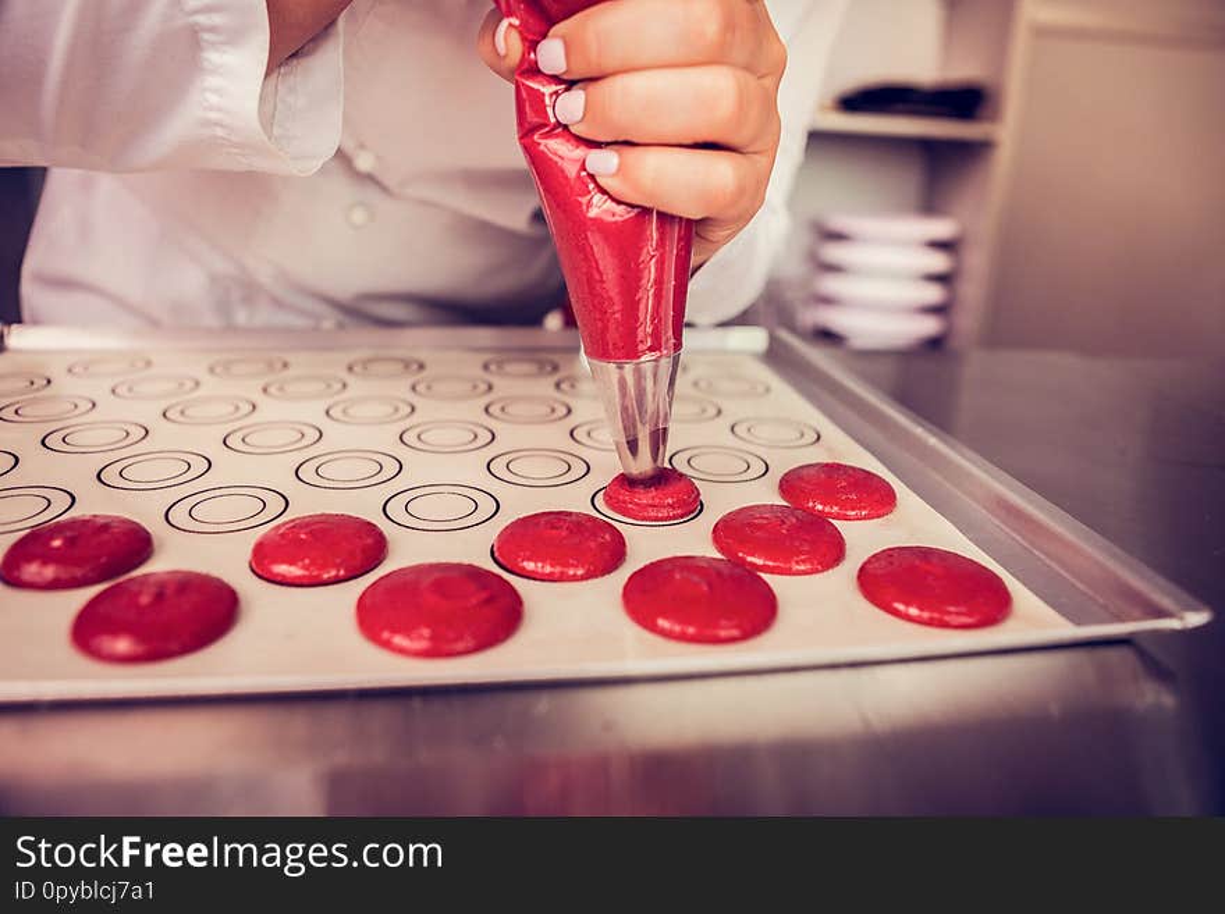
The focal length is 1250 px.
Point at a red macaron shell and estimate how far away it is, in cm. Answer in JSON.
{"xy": [155, 616], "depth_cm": 33.3}
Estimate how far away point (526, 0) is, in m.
0.362
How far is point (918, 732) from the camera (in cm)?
32.1
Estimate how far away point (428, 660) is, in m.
0.333
